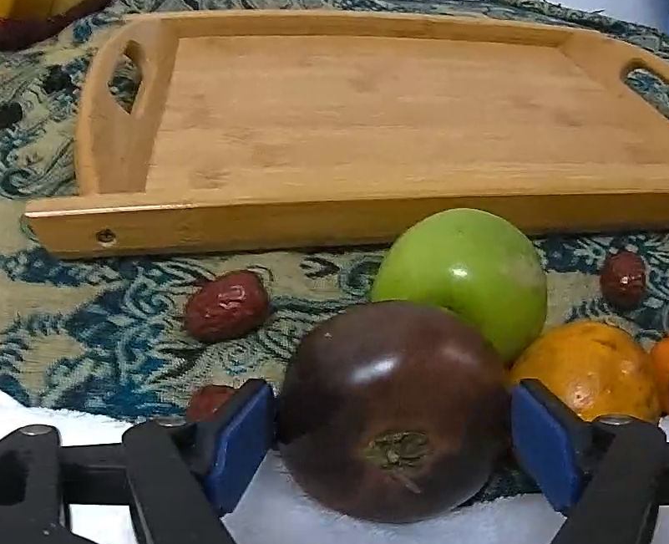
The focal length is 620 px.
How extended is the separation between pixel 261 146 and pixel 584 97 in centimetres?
22.9

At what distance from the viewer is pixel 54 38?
0.477m

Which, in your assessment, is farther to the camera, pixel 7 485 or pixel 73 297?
pixel 73 297

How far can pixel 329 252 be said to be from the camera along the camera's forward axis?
10.18 inches

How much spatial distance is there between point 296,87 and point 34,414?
0.250m

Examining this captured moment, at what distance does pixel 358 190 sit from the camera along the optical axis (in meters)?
0.242

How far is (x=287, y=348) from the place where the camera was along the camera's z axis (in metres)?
0.212

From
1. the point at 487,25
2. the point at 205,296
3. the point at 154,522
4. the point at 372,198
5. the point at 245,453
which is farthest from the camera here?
the point at 487,25

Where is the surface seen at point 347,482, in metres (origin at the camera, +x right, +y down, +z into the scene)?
(0.002, 0.050, 0.144)

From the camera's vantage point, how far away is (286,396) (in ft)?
0.490

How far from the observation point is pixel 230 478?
0.108 meters

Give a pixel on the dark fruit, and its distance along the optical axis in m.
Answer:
(395, 411), 0.138 m

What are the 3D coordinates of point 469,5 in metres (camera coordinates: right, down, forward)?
(0.156, -0.315, 0.677)

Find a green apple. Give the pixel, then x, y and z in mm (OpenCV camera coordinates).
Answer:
(463,277), at (38, 2, 184)

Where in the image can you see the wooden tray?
[400, 214]

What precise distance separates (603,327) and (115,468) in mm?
142

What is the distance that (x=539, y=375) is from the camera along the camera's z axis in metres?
0.170

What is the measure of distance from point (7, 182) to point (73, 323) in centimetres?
11.3

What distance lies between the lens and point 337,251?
0.850ft

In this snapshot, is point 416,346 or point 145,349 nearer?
point 416,346
